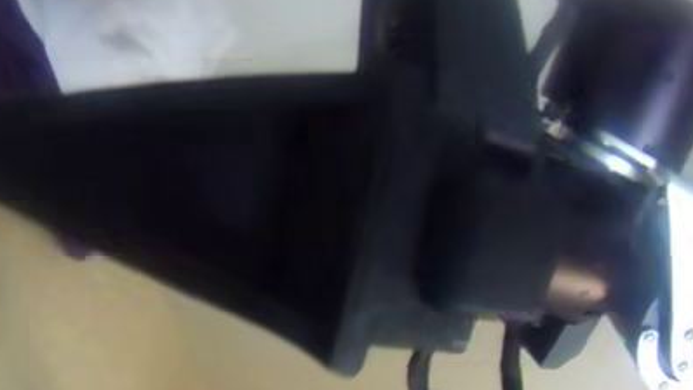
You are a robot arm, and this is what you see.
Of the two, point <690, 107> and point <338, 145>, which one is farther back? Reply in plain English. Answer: Between point <690, 107> and point <338, 145>, the one lying at greater depth is point <690, 107>.
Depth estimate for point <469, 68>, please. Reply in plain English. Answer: Point <469, 68> lies at roughly 152 millimetres from the camera.
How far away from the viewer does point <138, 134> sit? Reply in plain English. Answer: Measured from the camera, point <138, 134> is 98 millimetres away.
